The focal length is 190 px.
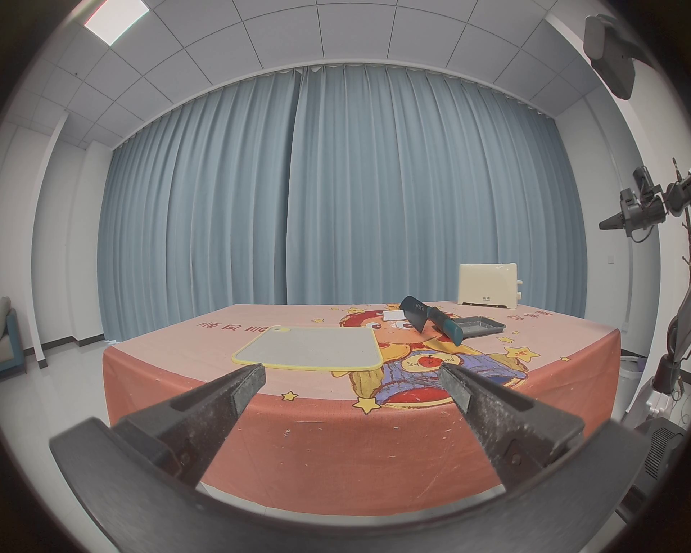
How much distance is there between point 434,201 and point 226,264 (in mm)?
1577

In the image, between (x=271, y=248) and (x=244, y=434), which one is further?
(x=271, y=248)

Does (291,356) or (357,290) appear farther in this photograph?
(357,290)

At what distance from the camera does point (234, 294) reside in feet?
4.119

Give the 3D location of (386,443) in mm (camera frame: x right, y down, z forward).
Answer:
(44, 179, 153)

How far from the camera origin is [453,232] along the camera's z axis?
119.9cm

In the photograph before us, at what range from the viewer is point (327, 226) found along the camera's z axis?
1227 millimetres

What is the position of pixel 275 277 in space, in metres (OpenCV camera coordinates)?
(-0.465, 0.011, 1.200)

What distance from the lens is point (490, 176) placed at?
1.152 m

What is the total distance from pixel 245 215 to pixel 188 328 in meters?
1.066

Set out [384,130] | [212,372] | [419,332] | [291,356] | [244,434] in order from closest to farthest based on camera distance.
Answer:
1. [244,434]
2. [212,372]
3. [291,356]
4. [419,332]
5. [384,130]

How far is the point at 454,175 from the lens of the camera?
1.167 metres

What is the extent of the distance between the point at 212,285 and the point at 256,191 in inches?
31.17

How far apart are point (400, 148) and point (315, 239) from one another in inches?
36.18

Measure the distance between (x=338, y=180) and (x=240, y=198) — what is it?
0.752 meters

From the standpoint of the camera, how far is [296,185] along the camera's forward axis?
3.896 feet

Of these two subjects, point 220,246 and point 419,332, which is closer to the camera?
point 419,332

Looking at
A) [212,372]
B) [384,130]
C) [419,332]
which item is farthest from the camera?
[384,130]

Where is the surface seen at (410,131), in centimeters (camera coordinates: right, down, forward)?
(50.4, -112.0, 117.5)

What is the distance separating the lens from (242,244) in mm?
1238

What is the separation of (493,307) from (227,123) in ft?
7.369

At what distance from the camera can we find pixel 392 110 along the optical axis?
3.845 feet

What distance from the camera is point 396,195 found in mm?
1196
